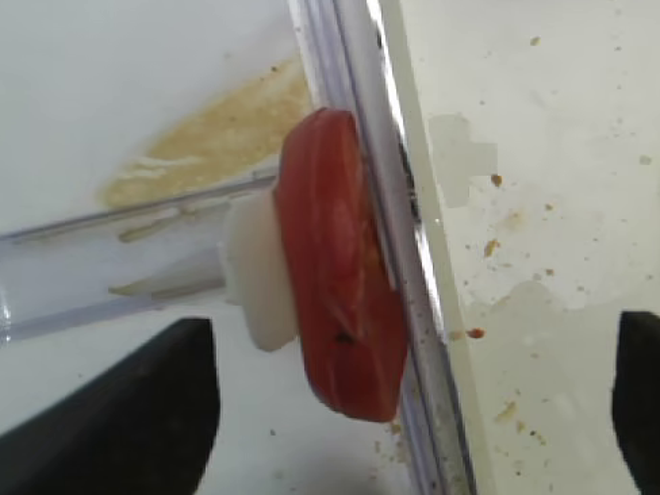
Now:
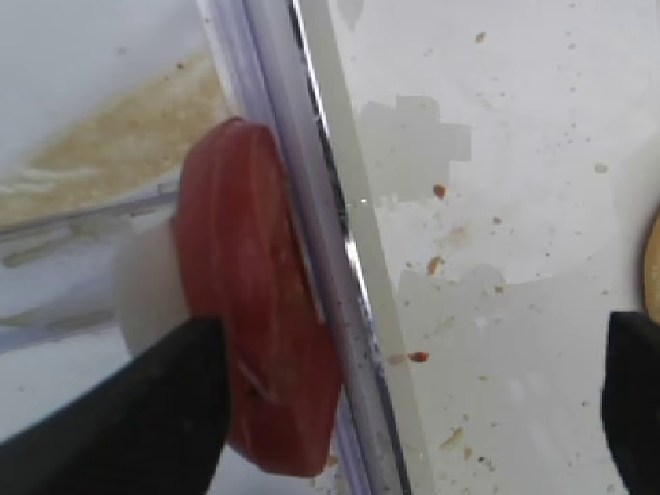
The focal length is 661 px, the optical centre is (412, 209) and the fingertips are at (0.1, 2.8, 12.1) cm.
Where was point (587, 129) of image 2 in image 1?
[632, 124]
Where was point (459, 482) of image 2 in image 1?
[512, 454]
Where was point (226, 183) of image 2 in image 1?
[323, 154]
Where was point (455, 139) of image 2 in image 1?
[510, 133]
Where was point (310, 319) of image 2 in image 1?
[384, 286]
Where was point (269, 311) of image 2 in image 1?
[358, 260]
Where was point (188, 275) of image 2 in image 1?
[289, 234]
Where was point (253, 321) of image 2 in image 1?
[344, 267]
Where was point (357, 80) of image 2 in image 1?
[425, 79]
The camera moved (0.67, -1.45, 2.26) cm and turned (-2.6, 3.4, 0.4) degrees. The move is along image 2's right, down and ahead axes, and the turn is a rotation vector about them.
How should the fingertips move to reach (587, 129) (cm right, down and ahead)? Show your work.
In image 1: (632, 124)
Lens distortion: small
Without the rotation = (632, 124) rotated by (2.6, -3.4, -0.4) degrees = (590, 94)
Shift in y = 94 - 129 = -35 px
Pixels from centre = 94 - 209 = -115 px
Depth = (focal length * move down - pixels from centre * move ahead) / shift = (661 * (-1.45) - (-115) * 2.26) / (-35) = (-958.45 - (-259.9)) / (-35) = -698.55 / (-35) = 20.0 cm
Right of the camera = (x - centre x) * depth / focal length = (587 - 412) * 20.0 / 661 = 5.3 cm
Down from the camera = (y - centre y) * depth / focal length = (129 - 209) * 20.0 / 661 = -2.4 cm
Offset = (right, down, depth) - fingertips = (5.3, -2.4, 20.0) - (0.1, 2.8, 12.1) = (5.2, -5.2, 7.9) cm
If I closed now, would that point be between the fingertips? no
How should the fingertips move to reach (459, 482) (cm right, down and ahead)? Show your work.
In image 1: (512, 454)
Lens distortion: small
Without the rotation = (512, 454) rotated by (2.6, -3.4, -0.4) degrees = (473, 418)
Shift in y = 418 - 482 = -64 px
Pixels from centre = 418 - 209 = 209 px
Depth = (focal length * move down - pixels from centre * move ahead) / shift = (661 * (-1.45) - 209 * 2.26) / (-64) = (-958.45 - 472.34) / (-64) = -1430.79 / (-64) = 22.4 cm
Right of the camera = (x - centre x) * depth / focal length = (459 - 412) * 22.4 / 661 = 1.6 cm
Down from the camera = (y - centre y) * depth / focal length = (482 - 209) * 22.4 / 661 = 9.3 cm
Offset = (right, down, depth) - fingertips = (1.6, 9.3, 22.4) - (0.1, 2.8, 12.1) = (1.5, 6.5, 10.3) cm
If I closed now, would that point be between the fingertips? no
